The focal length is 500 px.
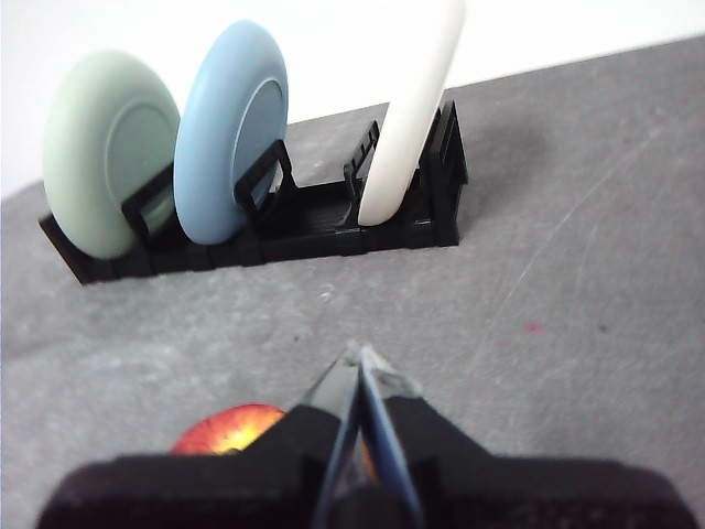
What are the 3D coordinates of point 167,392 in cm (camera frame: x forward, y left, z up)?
(34.7, 13.4, -9.1)

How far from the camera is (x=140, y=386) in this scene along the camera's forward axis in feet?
1.185

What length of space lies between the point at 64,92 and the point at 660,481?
0.459 metres

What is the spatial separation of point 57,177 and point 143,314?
0.132 meters

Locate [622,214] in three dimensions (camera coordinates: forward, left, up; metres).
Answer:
(0.363, -0.190, 0.035)

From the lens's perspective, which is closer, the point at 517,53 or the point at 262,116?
the point at 262,116

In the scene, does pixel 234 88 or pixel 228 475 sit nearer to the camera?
pixel 228 475

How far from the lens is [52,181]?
0.404 meters

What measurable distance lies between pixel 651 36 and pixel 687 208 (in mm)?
424

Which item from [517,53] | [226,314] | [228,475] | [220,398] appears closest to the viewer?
[228,475]

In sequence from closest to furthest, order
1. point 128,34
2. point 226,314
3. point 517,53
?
point 226,314
point 517,53
point 128,34

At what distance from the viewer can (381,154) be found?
0.351 m

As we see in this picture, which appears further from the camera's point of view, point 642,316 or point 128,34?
point 128,34

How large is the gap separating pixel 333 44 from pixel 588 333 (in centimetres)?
61.0

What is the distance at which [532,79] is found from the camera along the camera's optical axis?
65.6 cm

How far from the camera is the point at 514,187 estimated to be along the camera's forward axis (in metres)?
0.442

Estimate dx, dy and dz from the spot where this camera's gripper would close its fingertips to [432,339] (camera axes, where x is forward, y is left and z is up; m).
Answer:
(0.181, -0.045, -0.023)

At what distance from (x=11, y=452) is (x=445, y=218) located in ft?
1.147

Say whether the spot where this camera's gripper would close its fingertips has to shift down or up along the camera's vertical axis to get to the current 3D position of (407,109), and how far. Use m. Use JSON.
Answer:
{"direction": "up", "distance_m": 0.126}

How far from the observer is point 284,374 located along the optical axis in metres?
0.329

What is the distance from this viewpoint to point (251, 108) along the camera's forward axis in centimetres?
39.8

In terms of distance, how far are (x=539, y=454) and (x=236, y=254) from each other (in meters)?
0.320

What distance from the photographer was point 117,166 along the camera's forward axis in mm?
447

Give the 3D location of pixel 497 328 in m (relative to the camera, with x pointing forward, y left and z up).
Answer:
(0.306, -0.084, -0.041)

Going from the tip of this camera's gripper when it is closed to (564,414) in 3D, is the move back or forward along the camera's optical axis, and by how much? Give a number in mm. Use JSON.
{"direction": "forward", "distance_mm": 111}

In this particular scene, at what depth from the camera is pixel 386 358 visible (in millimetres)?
313

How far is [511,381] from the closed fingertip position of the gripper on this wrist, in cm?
16.4
